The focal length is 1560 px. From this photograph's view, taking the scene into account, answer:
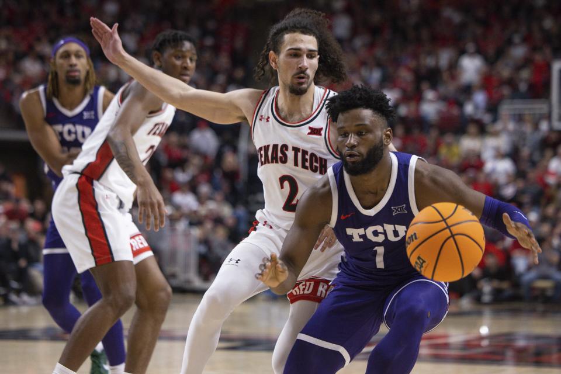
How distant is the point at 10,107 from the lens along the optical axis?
3737 centimetres

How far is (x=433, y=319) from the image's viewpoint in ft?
27.6

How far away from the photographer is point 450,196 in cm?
852

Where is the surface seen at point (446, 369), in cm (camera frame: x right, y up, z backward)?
(140, -154, -1312)

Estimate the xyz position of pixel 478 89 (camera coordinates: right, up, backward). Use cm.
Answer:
(457, 224, -3584)

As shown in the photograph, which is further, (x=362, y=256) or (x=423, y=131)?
(x=423, y=131)

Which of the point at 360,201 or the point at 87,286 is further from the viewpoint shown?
the point at 87,286

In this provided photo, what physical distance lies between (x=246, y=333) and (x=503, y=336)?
3051 millimetres

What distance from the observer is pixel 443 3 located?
45875mm

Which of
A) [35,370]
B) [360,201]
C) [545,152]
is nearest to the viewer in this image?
[360,201]

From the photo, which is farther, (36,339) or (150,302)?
(36,339)

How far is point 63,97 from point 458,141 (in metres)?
22.7

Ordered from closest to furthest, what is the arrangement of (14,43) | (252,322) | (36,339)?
1. (36,339)
2. (252,322)
3. (14,43)

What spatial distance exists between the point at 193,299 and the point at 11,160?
42.5 ft

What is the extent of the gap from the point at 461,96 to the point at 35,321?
1762cm

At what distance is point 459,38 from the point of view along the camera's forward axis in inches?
1657

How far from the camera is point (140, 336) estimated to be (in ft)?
34.1

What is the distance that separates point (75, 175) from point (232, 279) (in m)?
2.51

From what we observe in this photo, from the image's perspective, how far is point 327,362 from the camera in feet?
27.9

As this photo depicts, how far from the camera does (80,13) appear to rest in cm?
4559

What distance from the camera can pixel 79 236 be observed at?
34.4 ft

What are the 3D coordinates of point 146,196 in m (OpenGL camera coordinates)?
(-0.83, -0.06, -9.64)

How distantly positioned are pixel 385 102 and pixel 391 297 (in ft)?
3.60
